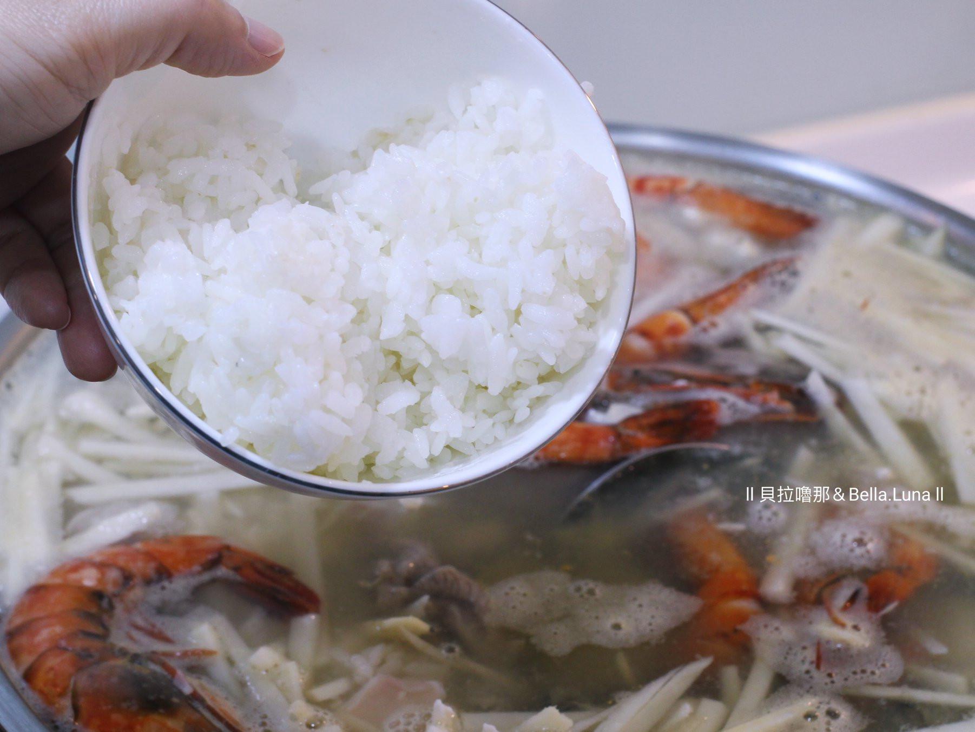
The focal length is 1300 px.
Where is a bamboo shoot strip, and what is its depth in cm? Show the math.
Position in the image: (159, 487)
Edge pixels: (67, 495), (258, 483)
Size in pixels = √((258 - 67)² + (495 - 483)²) = 191 px
Physical size ≈ 4.9 cm
Distance from the camera = focal length · physical size / size in pixels = 1300 · 4.9 / 191 = 33.4 cm
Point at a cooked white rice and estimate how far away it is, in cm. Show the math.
Position in the image: (362, 282)
Edge pixels: (108, 286), (607, 274)
Size in pixels = √((607 - 108)² + (286 - 274)²) = 499 px
Physical size ≈ 10.1 cm
Distance from the camera = focal length · physical size / size in pixels = 1300 · 10.1 / 499 = 26.3 cm
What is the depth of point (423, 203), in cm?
27.0
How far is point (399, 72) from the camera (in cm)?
29.1
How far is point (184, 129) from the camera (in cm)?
27.3
